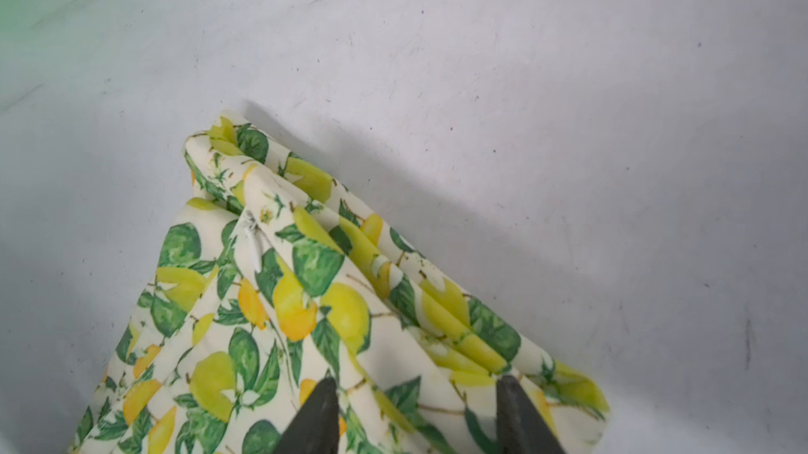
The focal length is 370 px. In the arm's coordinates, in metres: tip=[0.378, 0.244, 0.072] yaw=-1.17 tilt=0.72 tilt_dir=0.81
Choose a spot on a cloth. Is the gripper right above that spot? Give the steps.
Cloth: at (291, 291)
Spot straight below the gripper: (425, 380)
Gap right in the picture ≈ -0.050 m
Gap up in the picture ≈ 0.021 m
Picture right, in the arm's axes = (cos(yaw), sin(yaw)) = (cos(-1.17), sin(-1.17)) = (0.390, -0.921)
Picture up, in the arm's axes = (-sin(yaw), cos(yaw)) = (0.921, 0.390)
Move = gap right * picture right + gap up * picture up = -0.050 * (0.390, -0.921) + 0.021 * (0.921, 0.390) = (0.000, 0.054) m
Goal = tip + move = (0.378, 0.244) + (0.000, 0.054) = (0.378, 0.298) m
Length of the move = sqrt(0.000^2 + 0.054^2) = 0.054 m
Lined up (within 0.02 m)? 0.054 >= 0.02, so no
